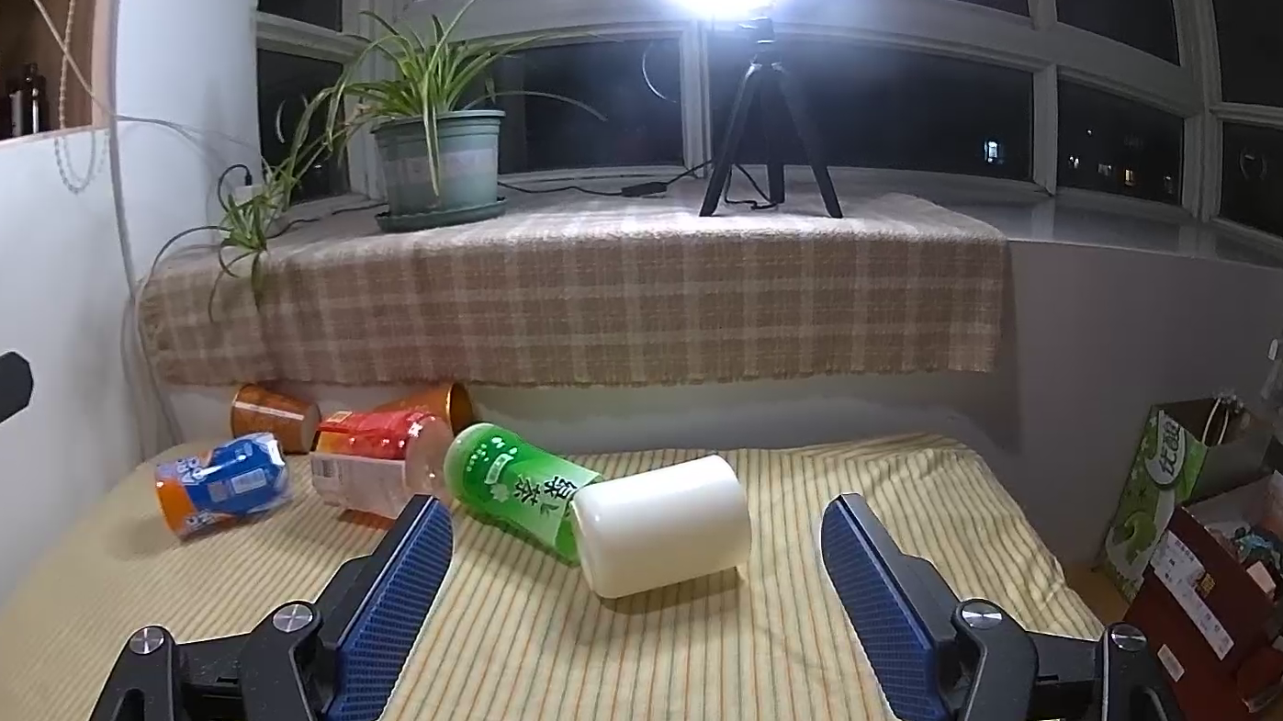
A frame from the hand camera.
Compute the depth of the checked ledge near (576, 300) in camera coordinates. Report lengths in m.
~0.46 m
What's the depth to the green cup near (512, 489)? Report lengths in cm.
~36 cm
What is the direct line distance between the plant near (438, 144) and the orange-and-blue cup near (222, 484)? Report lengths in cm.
~38 cm
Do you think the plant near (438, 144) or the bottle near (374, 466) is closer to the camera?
the bottle
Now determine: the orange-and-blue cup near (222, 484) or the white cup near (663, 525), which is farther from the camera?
the orange-and-blue cup
